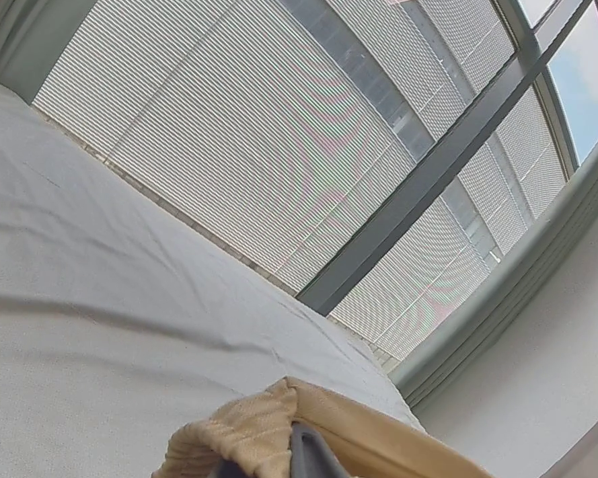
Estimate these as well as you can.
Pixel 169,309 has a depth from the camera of 61 cm.
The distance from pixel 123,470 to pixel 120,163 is 102 cm.
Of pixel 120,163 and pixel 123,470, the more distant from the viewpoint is pixel 120,163.
